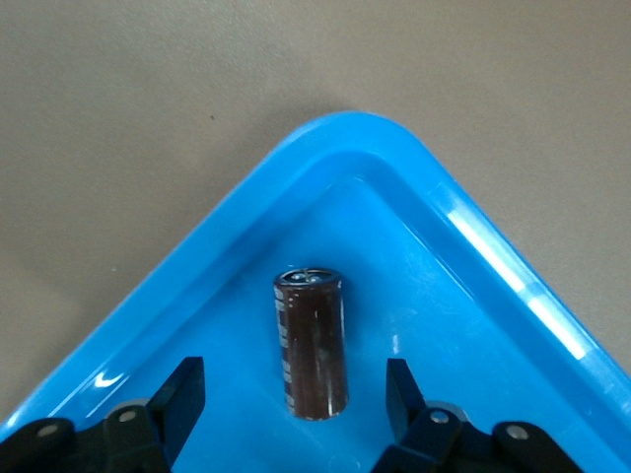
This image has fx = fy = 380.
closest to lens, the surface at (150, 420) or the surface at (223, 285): The surface at (150, 420).
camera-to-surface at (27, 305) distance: 196 mm.
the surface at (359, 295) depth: 183 mm.
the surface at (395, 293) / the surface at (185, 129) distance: 124 mm.
